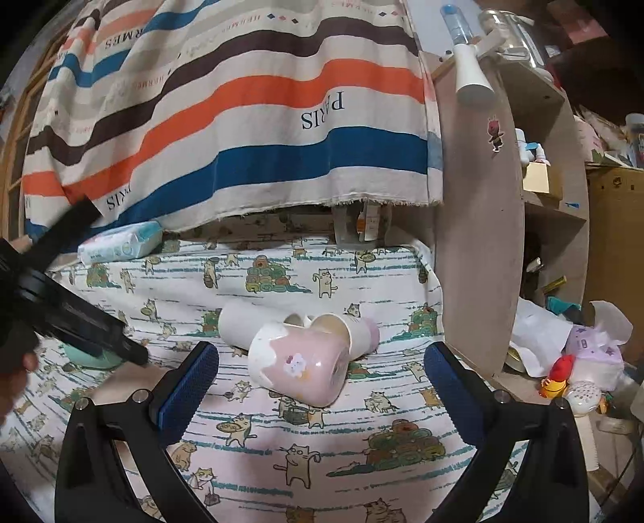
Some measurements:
> Of point x=486, y=314 and point x=442, y=224, is the latter farther from the camera? Reply YES or NO.
YES
> what depth is point x=229, y=201 at
I need it in centimeters. Number only.
36.0
> camera distance: point x=142, y=325 less than point x=437, y=171? Reply YES or NO.
NO
> distance camera point x=364, y=218
I need it in centimeters. Number only.
39.8
> Give me the range from the camera to point x=448, y=158. I need it in centimeters. Number only.
35.0
